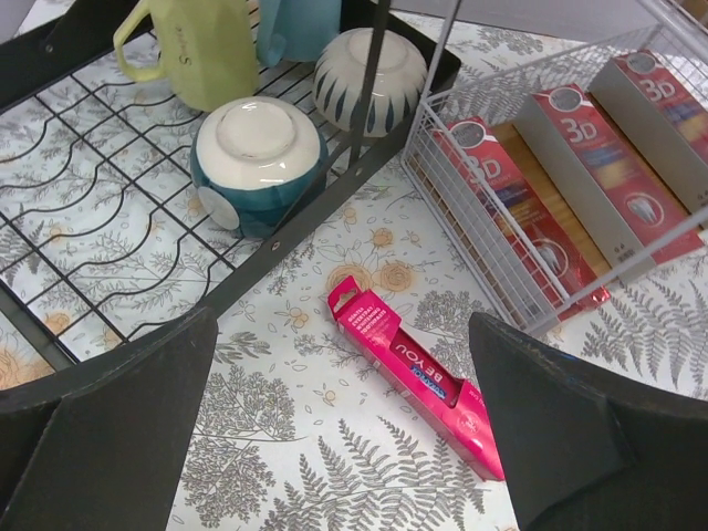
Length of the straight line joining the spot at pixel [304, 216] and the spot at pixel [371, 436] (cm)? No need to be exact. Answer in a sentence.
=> The 3D distance between the spot at pixel [304, 216] and the spot at pixel [371, 436] comes to 17 cm.
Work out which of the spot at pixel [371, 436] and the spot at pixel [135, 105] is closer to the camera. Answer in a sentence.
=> In the depth comparison of the spot at pixel [371, 436] and the spot at pixel [135, 105], the closer one is the spot at pixel [371, 436].
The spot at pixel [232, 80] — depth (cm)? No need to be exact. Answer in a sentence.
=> The estimated depth of the spot at pixel [232, 80] from the camera is 38 cm.
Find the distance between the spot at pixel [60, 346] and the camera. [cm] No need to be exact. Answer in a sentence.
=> The spot at pixel [60, 346] has a depth from the camera of 31 cm.
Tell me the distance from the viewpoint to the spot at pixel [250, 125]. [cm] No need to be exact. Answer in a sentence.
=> The camera depth at the spot at pixel [250, 125] is 32 cm.
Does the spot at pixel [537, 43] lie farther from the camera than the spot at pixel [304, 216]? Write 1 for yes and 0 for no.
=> 1
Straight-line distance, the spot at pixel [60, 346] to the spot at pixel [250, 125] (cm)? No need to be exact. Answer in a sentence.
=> In the real scene, the spot at pixel [60, 346] and the spot at pixel [250, 125] are separated by 21 cm, point to point.
